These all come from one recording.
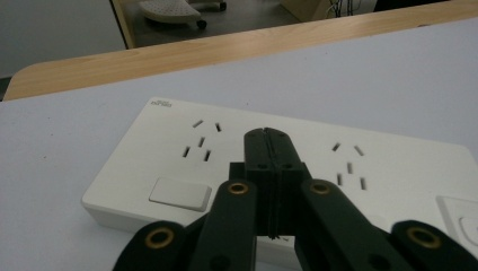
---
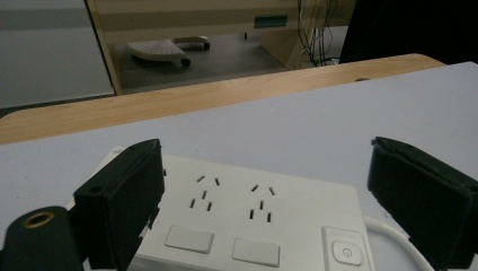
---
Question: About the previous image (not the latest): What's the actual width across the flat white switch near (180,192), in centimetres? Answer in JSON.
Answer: {"answer_cm": 1.2}

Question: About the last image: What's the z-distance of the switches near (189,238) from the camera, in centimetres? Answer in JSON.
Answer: {"answer_cm": 15.8}

